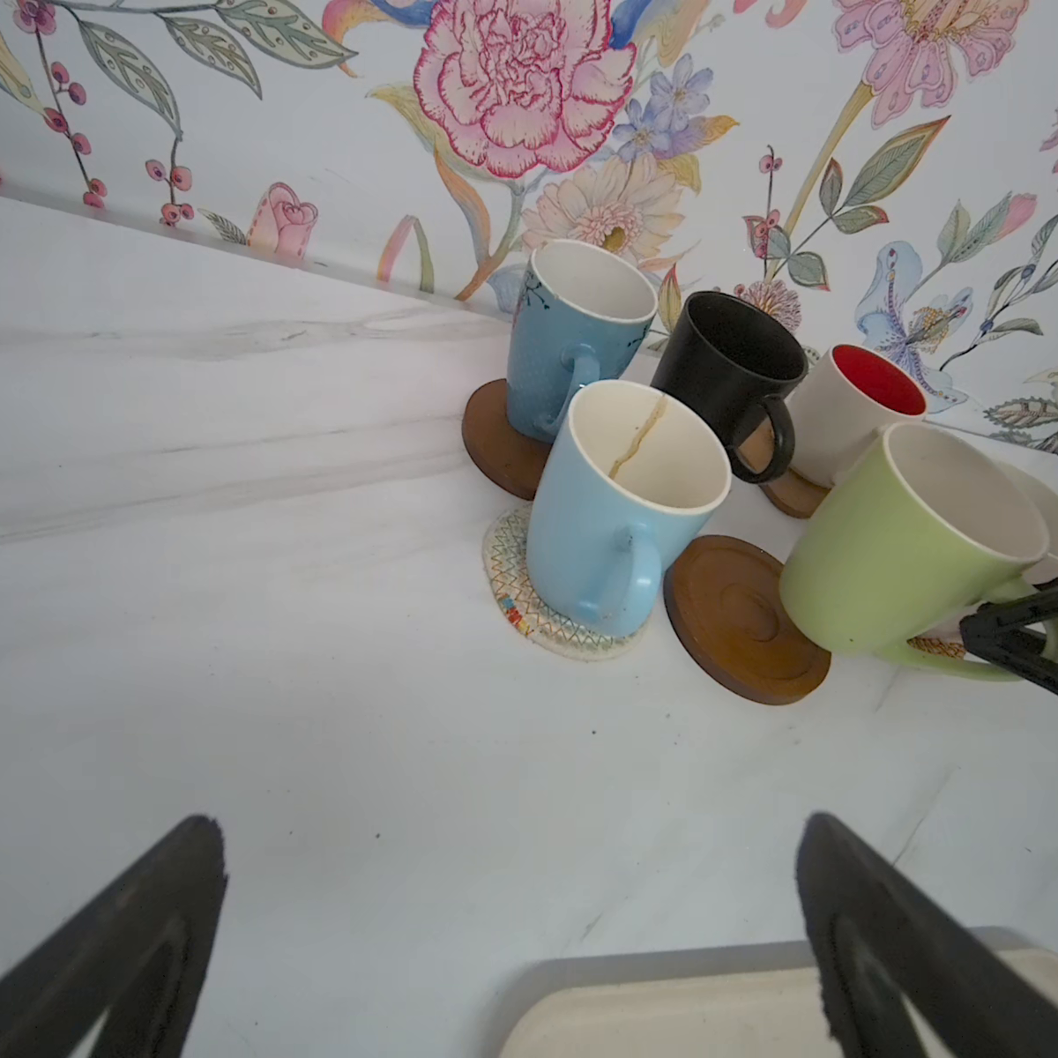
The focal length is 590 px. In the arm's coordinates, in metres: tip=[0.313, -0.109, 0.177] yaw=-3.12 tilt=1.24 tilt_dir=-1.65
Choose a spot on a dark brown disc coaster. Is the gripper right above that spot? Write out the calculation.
Dark brown disc coaster: at (733, 626)
Where the gripper would land: (377, 994)
Offset right in the picture ≈ 0.187 m
Offset up in the picture ≈ 0.172 m
Picture right, in the arm's axes = (cos(yaw), sin(yaw)) = (cos(-3.12), sin(-3.12)) = (-1.000, -0.022)
Picture up, in the arm's axes = (-sin(yaw), cos(yaw)) = (0.022, -1.000)
Move = offset right · picture right + offset up · picture up = 0.187 · (-1.000, -0.022) + 0.172 · (0.022, -1.000) = (-0.183, -0.176) m
Target = tip + move = (0.313, -0.109) + (-0.183, -0.176) = (0.130, -0.285) m
Length of the move = √((-0.183)² + (-0.176)²) = 0.254 m
Lined up (within 0.02 m)? 0.254 ≥ 0.02, so no
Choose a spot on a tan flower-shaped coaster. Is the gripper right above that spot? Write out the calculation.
Tan flower-shaped coaster: at (540, 622)
Where the gripper would land: (377, 994)
Offset right in the picture ≈ 0.063 m
Offset up in the picture ≈ 0.154 m
Picture right, in the arm's axes = (cos(yaw), sin(yaw)) = (cos(-3.12), sin(-3.12)) = (-1.000, -0.022)
Picture up, in the arm's axes = (-sin(yaw), cos(yaw)) = (0.022, -1.000)
Move = offset right · picture right + offset up · picture up = 0.063 · (-1.000, -0.022) + 0.154 · (0.022, -1.000) = (-0.060, -0.155) m
Target = tip + move = (0.313, -0.109) + (-0.060, -0.155) = (0.253, -0.264) m
Length of the move = √((-0.060)² + (-0.155)²) = 0.166 m
Lined up (within 0.02 m)? 0.166 ≥ 0.02, so no
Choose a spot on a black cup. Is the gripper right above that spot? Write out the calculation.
Black cup: at (751, 380)
Where the gripper would land: (377, 994)
Offset right in the picture ≈ 0.168 m
Offset up in the picture ≈ 0.270 m
Picture right, in the arm's axes = (cos(yaw), sin(yaw)) = (cos(-3.12), sin(-3.12)) = (-1.000, -0.022)
Picture up, in the arm's axes = (-sin(yaw), cos(yaw)) = (0.022, -1.000)
Move = offset right · picture right + offset up · picture up = 0.168 · (-1.000, -0.022) + 0.270 · (0.022, -1.000) = (-0.162, -0.274) m
Target = tip + move = (0.313, -0.109) + (-0.162, -0.274) = (0.151, -0.383) m
Length of the move = √((-0.162)² + (-0.274)²) = 0.318 m
Lined up (within 0.02 m)? 0.318 ≥ 0.02, so no
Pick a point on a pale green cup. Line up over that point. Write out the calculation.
Pale green cup: at (921, 541)
Where the gripper would land: (377, 994)
Offset right in the picture ≈ 0.197 m
Offset up in the picture ≈ 0.141 m
Picture right, in the arm's axes = (cos(yaw), sin(yaw)) = (cos(-3.12), sin(-3.12)) = (-1.000, -0.022)
Picture up, in the arm's axes = (-sin(yaw), cos(yaw)) = (0.022, -1.000)
Move = offset right · picture right + offset up · picture up = 0.197 · (-1.000, -0.022) + 0.141 · (0.022, -1.000) = (-0.194, -0.145) m
Target = tip + move = (0.313, -0.109) + (-0.194, -0.145) = (0.119, -0.254) m
Length of the move = √((-0.194)² + (-0.145)²) = 0.242 m
Lined up before the move (within 0.02 m)? 0.242 ≥ 0.02, so no
